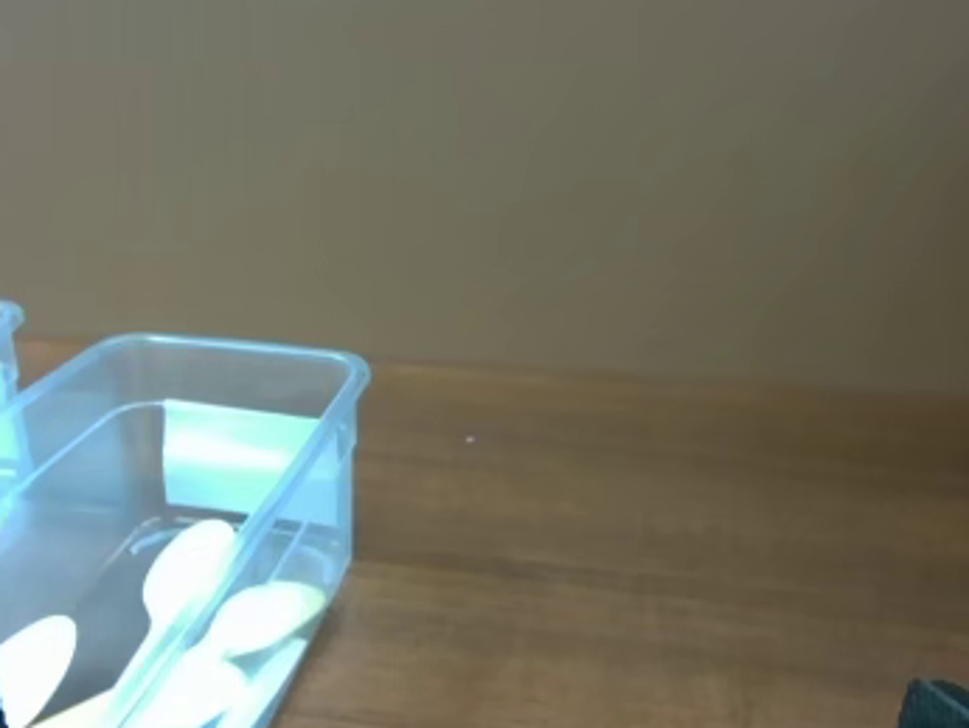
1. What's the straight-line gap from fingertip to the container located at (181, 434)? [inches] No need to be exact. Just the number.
15
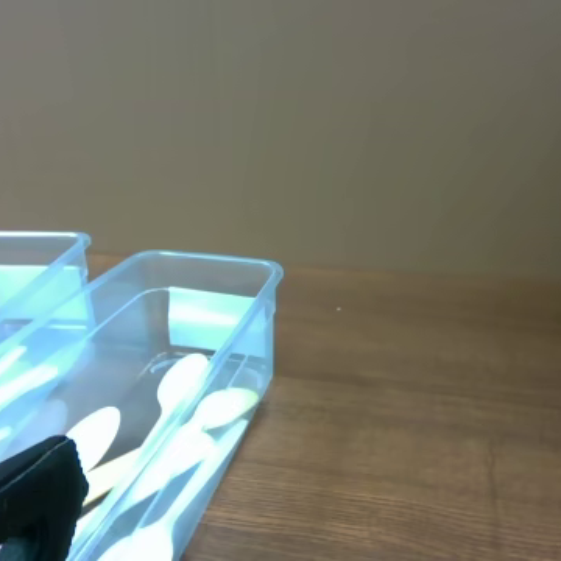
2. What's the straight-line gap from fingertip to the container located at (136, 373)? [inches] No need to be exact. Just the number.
15
